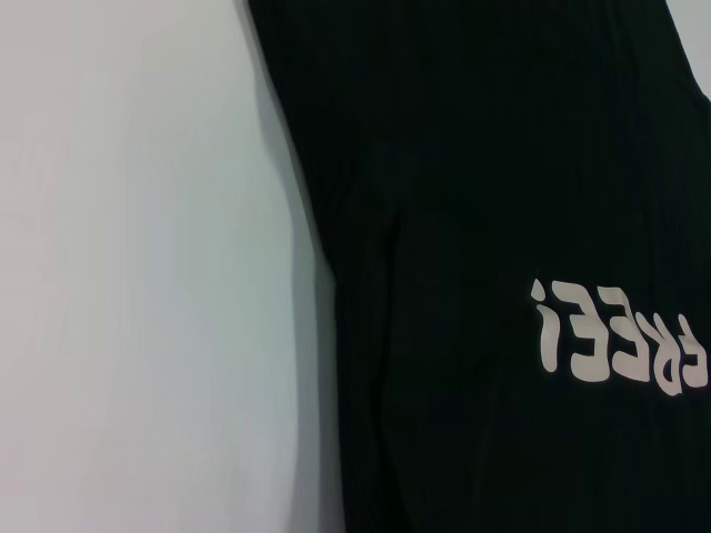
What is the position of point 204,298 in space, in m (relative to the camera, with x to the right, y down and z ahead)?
(-0.045, 0.009, 0.215)

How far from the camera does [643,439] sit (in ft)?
1.106

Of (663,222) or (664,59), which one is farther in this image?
(664,59)

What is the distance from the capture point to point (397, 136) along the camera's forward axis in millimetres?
292

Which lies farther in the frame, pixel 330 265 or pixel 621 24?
pixel 621 24

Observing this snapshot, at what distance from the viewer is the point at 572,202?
38.3 centimetres

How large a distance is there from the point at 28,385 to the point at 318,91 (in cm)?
15.8

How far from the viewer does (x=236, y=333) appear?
217 millimetres

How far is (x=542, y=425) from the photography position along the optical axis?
288 mm

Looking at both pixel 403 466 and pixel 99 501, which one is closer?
pixel 99 501

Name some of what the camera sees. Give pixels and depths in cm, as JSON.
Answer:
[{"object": "lettering", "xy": [638, 364], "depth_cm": 36.0}, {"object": "shirt", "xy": [478, 167], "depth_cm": 33.2}]

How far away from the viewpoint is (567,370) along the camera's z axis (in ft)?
1.038

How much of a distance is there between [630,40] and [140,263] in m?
0.470

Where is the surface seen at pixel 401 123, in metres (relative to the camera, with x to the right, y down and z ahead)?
(0.024, -0.066, 0.300)

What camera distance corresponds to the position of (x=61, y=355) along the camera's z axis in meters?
0.181

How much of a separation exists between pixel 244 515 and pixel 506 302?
0.156 meters

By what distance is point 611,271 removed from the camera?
15.00 inches

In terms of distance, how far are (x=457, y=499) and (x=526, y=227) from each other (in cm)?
15.7
